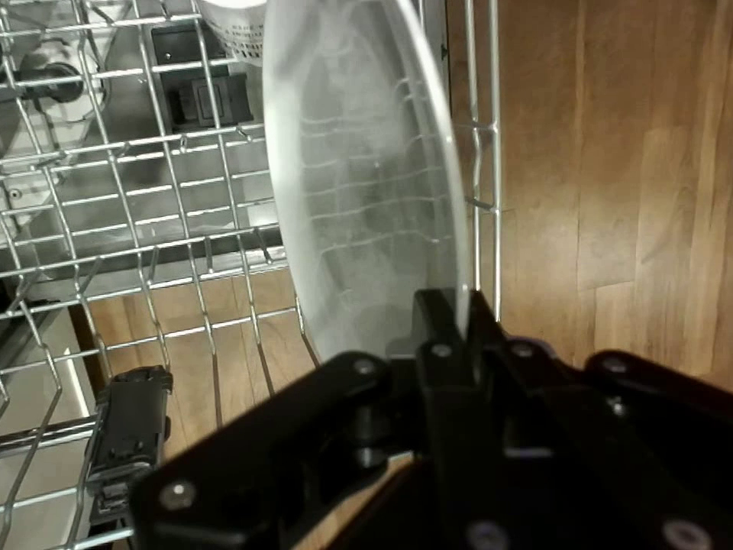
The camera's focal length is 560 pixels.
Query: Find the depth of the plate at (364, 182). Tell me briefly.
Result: The camera is separated from the plate at (364, 182) by 22.2 cm.
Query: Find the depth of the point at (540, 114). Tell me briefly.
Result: The camera is separated from the point at (540, 114) by 113.0 cm.
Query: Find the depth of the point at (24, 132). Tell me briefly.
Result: The camera is separated from the point at (24, 132) by 42.1 cm.
